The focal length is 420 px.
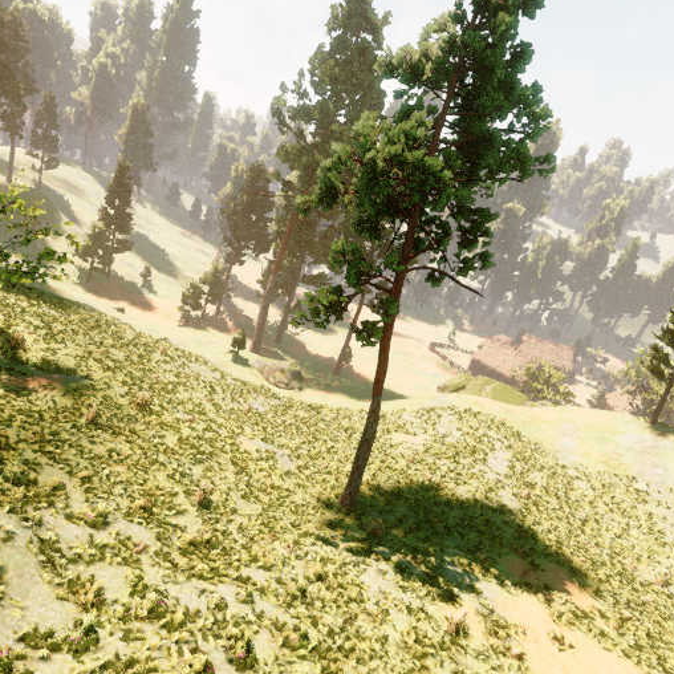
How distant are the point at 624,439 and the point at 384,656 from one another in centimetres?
3357

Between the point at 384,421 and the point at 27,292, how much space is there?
28.8m

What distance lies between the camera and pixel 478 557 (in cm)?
1738

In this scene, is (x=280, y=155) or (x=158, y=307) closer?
(x=280, y=155)

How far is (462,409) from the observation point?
38.0 meters

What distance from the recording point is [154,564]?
35.1ft

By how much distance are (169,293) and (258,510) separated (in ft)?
201

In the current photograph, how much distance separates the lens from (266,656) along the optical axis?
887 cm

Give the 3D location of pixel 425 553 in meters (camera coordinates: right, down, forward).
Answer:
(3.45, 8.55, 16.84)

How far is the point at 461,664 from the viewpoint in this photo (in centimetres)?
1149

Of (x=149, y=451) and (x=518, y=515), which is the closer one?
(x=149, y=451)

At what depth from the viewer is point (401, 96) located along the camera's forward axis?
1793cm

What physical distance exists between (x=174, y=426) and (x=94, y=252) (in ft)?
157

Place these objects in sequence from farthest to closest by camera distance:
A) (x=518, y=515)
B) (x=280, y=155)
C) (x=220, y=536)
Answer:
(x=280, y=155), (x=518, y=515), (x=220, y=536)

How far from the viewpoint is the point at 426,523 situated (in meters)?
19.6

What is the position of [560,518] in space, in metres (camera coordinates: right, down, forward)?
(12.68, 10.29, 24.43)

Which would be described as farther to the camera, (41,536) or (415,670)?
(415,670)

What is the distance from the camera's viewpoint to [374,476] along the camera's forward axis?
78.7 feet

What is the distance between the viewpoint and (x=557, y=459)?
1347 inches

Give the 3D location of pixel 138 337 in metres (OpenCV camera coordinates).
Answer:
(-15.43, 0.05, 32.63)

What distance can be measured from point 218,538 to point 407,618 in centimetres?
610

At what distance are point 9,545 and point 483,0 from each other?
20.3 metres

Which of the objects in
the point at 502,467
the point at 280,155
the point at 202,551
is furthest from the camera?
the point at 280,155
